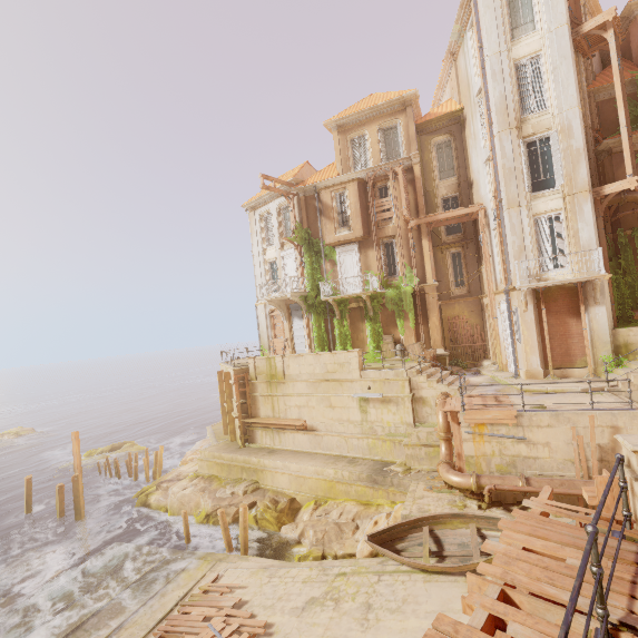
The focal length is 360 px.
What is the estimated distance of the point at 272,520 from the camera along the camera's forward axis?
706 inches

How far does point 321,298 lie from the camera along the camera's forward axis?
2382cm

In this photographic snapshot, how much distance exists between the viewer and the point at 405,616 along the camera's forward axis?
989 centimetres

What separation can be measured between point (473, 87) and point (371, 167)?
23.3ft

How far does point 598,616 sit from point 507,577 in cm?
86

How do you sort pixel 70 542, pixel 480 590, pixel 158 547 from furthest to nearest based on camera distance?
pixel 70 542 > pixel 158 547 > pixel 480 590

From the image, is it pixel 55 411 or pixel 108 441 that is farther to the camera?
pixel 55 411

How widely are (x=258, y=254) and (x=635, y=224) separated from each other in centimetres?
2377

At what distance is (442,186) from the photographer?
957 inches

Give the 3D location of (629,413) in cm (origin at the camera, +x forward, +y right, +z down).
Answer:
(1130, 983, 299)

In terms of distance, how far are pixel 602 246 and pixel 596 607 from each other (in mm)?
18109

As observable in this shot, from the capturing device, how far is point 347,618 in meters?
10.4

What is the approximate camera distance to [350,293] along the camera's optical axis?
984 inches

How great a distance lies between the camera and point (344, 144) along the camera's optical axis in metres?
25.0

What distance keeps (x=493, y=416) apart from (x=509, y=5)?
2011cm

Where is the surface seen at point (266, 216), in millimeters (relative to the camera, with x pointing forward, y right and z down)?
(28779, -4216, -8268)

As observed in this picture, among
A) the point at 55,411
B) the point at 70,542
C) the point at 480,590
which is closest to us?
the point at 480,590

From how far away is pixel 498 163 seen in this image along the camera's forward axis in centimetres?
1818

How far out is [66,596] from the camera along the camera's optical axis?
14918 mm

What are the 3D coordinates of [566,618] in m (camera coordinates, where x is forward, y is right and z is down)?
(2.29, 1.60, 1.93)

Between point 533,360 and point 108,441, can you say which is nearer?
point 533,360

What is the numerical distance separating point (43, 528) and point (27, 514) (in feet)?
5.19

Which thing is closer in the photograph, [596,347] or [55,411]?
[596,347]
